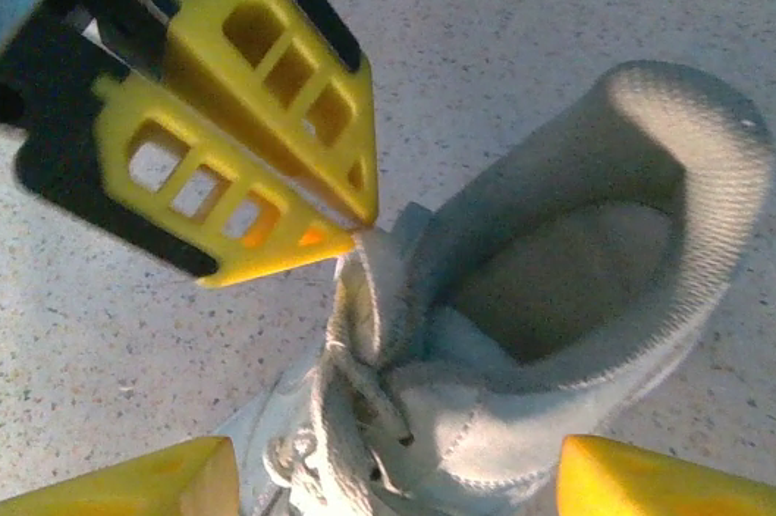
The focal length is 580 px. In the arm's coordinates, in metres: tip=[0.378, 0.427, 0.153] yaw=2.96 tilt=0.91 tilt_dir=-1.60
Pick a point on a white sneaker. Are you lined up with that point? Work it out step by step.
White sneaker: pixel (514, 312)
Where the gripper would land if lowered straight down: (429, 479)
Offset right in the image: about 0.024 m
Offset up in the image: about 0.065 m
Image right, in the arm's axes = (cos(yaw), sin(yaw)) = (cos(2.96), sin(2.96)) = (-0.984, 0.181)
Image up, in the arm's axes = (-sin(yaw), cos(yaw)) = (-0.181, -0.984)
Move = offset right * image right + offset up * image up = 0.024 * (-0.984, 0.181) + 0.065 * (-0.181, -0.984) = (-0.035, -0.060) m
New position = tip + move = (0.378, 0.427) + (-0.035, -0.060) = (0.343, 0.367) m
Length of the move = sqrt((-0.035)^2 + (-0.060)^2) = 0.069 m
Lined up (within 0.02 m)? 0.069 >= 0.02, so no
